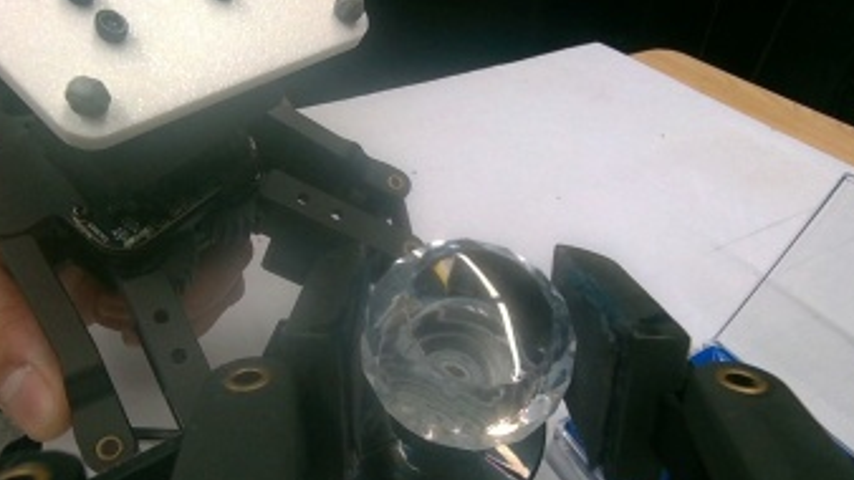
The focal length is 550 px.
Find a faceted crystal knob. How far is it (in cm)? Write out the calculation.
Pixel: (466, 339)
Endpoints: (367, 325), (570, 365)
Span in the image = sqrt((570 - 367)**2 + (365 - 325)**2) = 207 px
Actual span ~ 3.3 cm
Distance = focal length * actual span / span in the image = 550 * 3.3 / 207 = 8.8 cm
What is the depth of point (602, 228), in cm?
32.4
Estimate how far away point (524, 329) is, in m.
0.09
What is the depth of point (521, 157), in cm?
38.3
